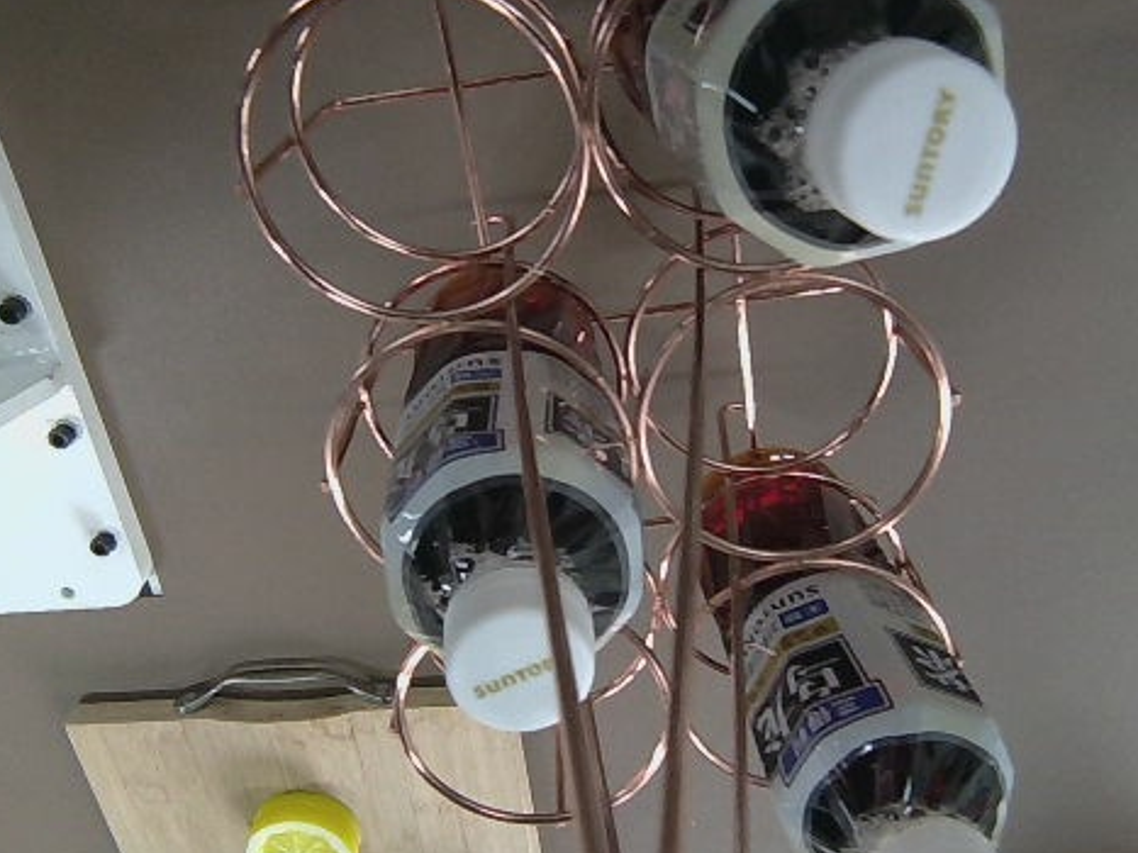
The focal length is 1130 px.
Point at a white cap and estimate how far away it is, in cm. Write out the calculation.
Position in the image: (912, 123)
Opposite edges: (824, 88), (1000, 192)
Size in the image = √((1000 − 824)² + (192 − 88)²) = 204 px
Real size ≈ 3.9 cm
Distance from the camera = focal length × real size / size in the image = 1130 × 3.9 / 204 = 21.6 cm
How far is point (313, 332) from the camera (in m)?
0.493
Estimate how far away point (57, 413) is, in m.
0.500
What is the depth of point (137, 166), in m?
0.458
